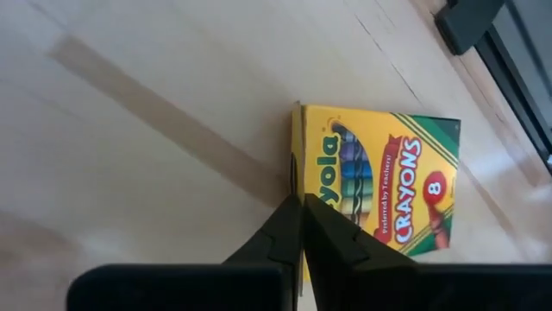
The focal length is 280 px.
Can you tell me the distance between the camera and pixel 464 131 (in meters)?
0.166

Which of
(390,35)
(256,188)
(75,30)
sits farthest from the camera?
(390,35)

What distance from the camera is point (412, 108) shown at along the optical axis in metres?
0.146

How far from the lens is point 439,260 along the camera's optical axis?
0.169 metres

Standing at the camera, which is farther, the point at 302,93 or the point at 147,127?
the point at 302,93

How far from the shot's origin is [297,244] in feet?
0.221

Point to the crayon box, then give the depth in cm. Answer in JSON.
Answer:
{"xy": [379, 185], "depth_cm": 12.6}

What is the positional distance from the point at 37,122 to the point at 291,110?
0.085m

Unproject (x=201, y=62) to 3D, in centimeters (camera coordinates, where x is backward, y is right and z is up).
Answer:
(-10.0, -2.7, 3.4)

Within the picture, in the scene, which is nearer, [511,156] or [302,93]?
[302,93]

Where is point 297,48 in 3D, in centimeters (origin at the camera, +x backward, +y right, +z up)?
(-11.5, 0.8, 4.5)

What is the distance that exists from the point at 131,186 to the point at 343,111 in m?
0.085

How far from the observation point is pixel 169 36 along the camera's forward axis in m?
0.095

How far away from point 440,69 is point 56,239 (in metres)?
0.187

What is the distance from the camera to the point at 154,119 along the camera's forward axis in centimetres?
9.6

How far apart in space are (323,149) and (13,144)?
10.1 cm

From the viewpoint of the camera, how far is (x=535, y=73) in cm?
19.1

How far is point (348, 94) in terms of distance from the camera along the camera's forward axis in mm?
128
